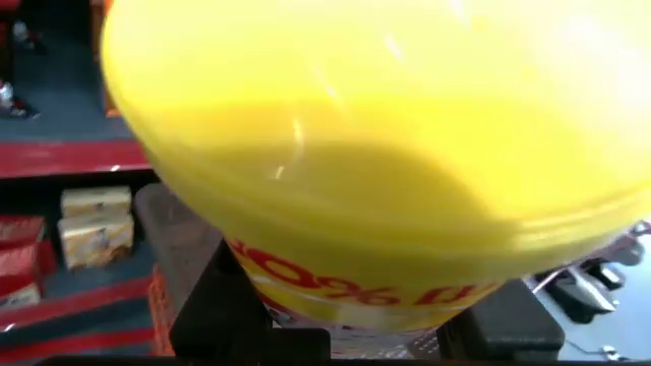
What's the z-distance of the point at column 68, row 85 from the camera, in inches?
Around 19.3 in.

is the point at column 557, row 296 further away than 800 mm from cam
yes

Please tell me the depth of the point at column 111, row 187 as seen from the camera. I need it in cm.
Roughly 70.4 cm from the viewpoint.

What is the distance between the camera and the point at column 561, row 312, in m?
It's 1.962 m away.

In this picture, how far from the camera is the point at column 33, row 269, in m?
0.608 m.

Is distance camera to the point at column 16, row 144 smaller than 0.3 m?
no

